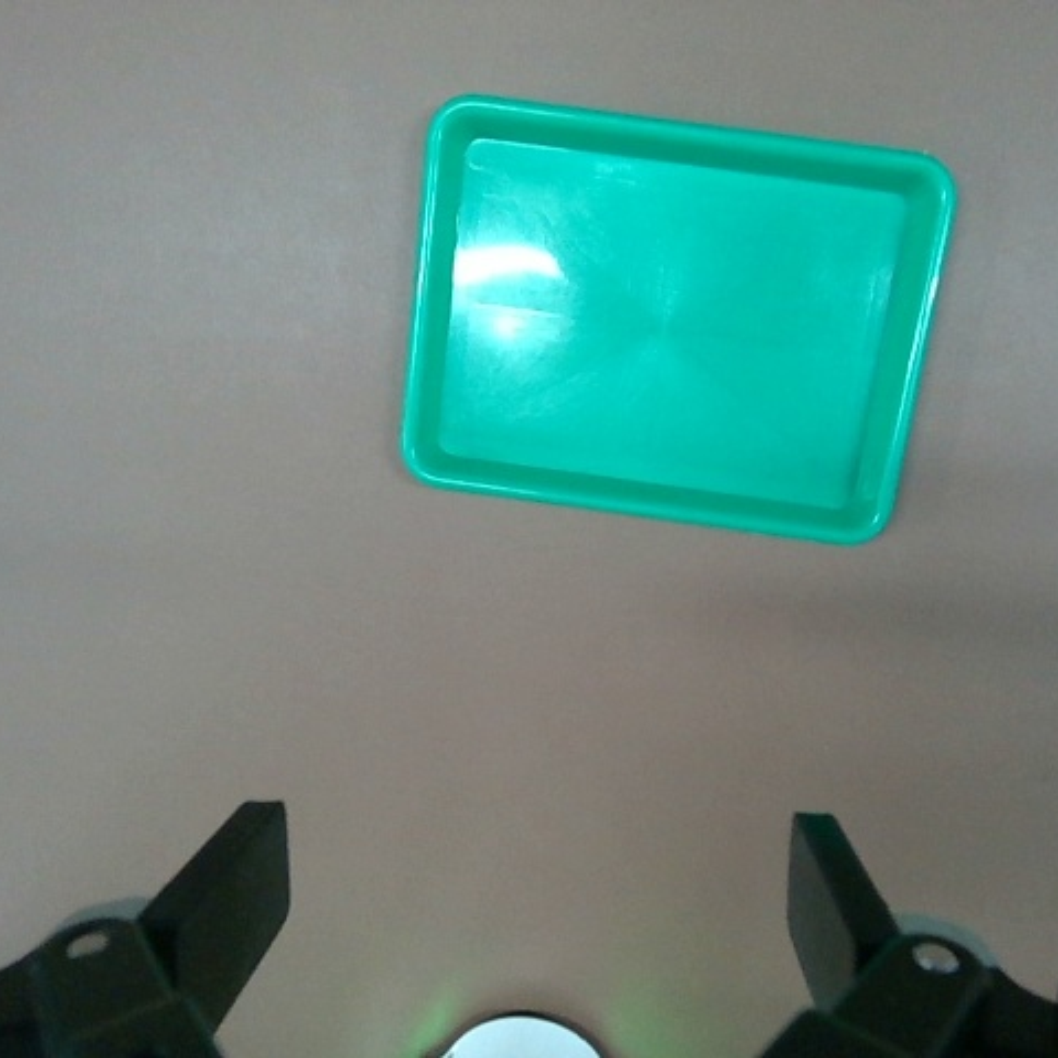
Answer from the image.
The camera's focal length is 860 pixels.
- would the green tray at column 675, row 318 be more than 200 mm across
Yes or no?
= Yes.
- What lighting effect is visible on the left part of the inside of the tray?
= A bright white glare
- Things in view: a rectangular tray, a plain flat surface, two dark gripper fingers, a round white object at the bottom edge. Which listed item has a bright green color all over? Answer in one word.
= Tray
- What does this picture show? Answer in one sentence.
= An empty green rectangular tray sits on a plain grayish-brown surface, with two black gripper fingers and part of a round white object at the bottom edge.
